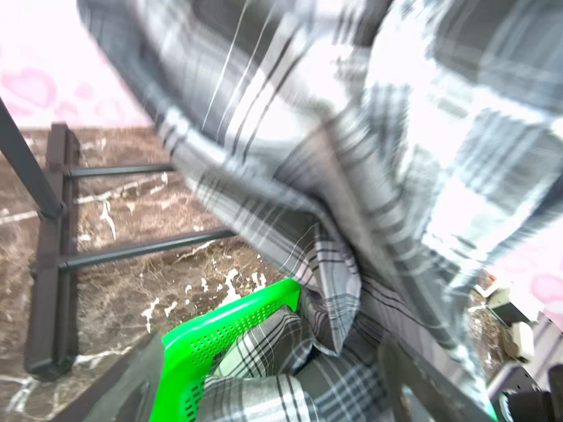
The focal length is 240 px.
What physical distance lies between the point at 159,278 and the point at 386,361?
0.34 meters

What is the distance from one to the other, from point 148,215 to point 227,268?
0.535 ft

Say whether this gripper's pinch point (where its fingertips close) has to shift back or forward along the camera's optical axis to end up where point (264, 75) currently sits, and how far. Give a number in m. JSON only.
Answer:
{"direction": "forward", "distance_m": 0.021}

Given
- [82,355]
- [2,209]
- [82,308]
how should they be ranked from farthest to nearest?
[2,209]
[82,308]
[82,355]

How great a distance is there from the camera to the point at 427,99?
125 mm

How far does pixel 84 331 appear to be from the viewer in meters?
0.28

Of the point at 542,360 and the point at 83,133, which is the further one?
the point at 542,360

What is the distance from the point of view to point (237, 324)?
0.903ft

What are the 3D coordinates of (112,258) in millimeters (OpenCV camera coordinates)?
(-234, 62, 316)

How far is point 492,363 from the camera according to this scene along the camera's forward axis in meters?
0.47

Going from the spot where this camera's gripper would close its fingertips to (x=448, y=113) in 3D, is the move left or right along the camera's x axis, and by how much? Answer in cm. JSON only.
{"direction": "right", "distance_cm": 9.2}

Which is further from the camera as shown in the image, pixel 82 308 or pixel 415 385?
pixel 82 308

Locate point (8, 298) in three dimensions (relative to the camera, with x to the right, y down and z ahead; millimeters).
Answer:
(-339, 102, 277)

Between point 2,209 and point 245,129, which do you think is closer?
point 245,129

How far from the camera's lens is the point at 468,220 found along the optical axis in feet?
0.47

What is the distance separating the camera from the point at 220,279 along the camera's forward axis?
382 millimetres

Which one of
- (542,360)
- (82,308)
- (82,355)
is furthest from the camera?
(542,360)

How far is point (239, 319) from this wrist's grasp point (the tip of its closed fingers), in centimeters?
19.5

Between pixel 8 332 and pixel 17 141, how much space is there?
20.6 centimetres

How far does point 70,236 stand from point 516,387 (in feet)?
2.53

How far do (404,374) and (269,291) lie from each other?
21.4 centimetres

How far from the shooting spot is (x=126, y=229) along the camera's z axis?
0.38 metres

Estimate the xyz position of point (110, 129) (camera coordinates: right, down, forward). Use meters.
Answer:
(-0.368, -0.164, 0.491)

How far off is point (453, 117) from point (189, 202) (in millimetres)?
419

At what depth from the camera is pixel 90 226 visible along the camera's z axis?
14.19 inches

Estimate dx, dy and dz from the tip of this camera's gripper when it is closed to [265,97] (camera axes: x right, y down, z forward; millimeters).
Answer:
(-4, -104, 25)

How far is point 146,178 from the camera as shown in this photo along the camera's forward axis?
446 mm
